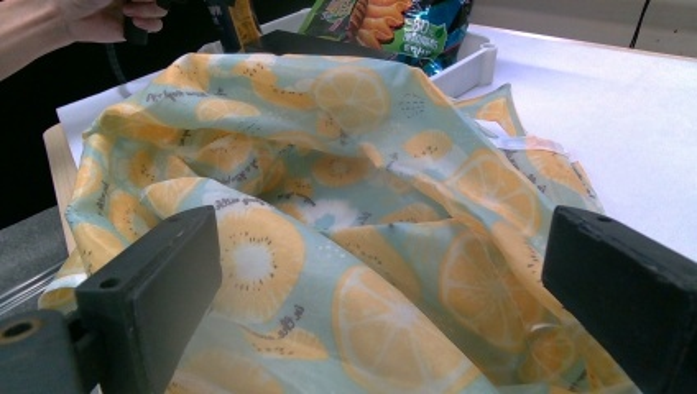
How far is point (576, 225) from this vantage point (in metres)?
0.082

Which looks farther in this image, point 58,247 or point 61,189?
point 58,247

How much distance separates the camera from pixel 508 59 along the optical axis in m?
0.394

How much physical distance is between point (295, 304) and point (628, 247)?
80 millimetres

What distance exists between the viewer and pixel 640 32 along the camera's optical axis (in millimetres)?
1174

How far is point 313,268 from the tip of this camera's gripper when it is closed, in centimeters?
2.6

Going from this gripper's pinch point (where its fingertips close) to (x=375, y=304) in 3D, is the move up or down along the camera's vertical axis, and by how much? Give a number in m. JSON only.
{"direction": "down", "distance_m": 0.022}

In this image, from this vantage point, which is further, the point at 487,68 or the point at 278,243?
the point at 487,68

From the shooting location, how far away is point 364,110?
18.9 centimetres

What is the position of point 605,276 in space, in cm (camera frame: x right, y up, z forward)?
(5.4, -1.7, 7.5)

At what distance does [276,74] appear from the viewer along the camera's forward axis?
0.634 ft

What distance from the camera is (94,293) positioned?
0.054 meters

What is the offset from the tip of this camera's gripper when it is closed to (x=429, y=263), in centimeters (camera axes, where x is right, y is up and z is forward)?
(2.4, -2.0, 2.9)

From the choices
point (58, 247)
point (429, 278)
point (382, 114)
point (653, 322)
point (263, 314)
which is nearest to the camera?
point (653, 322)

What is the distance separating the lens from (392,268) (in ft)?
0.474

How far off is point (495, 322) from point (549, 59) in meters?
0.355

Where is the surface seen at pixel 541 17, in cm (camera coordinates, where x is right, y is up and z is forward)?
(74.2, 68.8, 135.9)

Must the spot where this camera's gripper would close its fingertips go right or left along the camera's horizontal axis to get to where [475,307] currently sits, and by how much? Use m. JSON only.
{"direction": "right", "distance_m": 0.040}

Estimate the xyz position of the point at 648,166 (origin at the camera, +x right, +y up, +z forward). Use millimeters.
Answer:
(205, 20, 241)

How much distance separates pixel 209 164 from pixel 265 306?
12.3 cm

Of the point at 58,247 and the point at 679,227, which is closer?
the point at 679,227

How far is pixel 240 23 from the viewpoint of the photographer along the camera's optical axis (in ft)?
1.253

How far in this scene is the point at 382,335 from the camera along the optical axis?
0.091m

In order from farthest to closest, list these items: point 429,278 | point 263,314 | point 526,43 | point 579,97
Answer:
point 526,43 > point 579,97 > point 429,278 > point 263,314

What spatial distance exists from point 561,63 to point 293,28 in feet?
1.197

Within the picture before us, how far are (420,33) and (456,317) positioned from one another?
0.906ft

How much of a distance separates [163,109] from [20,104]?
1334 millimetres
